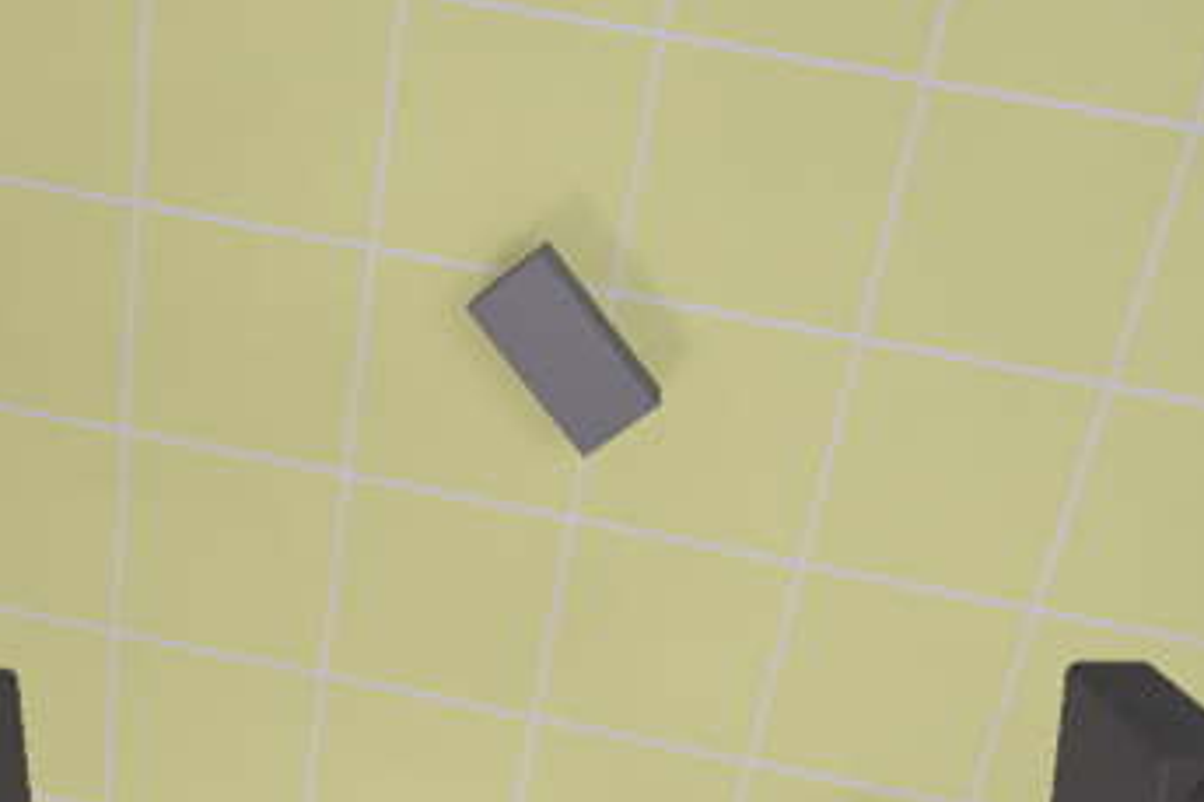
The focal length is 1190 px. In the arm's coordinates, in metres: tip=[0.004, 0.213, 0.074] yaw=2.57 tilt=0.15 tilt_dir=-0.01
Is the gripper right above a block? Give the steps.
Block: pixel (565, 351)
Spot straight below the gripper: (614, 430)
Gap right in the image ≈ -0.010 m
Gap up in the image ≈ 0.016 m
Image right, in the arm's axes = (cos(yaw), sin(yaw)) = (cos(2.57), sin(2.57)) = (-0.841, 0.541)
Image up, in the arm's axes = (-sin(yaw), cos(yaw)) = (-0.541, -0.841)
Move = gap right · image right + gap up · image up = -0.010 · (-0.841, 0.541) + 0.016 · (-0.541, -0.841) = (0.000, -0.019) m
Goal = tip + move = (0.004, 0.213) + (0.000, -0.019) = (0.004, 0.194) m
Distance to move = √(0.000² + (-0.019)²) = 0.019 m
Lined up (within 0.02 m)? 0.019 < 0.02, so yes
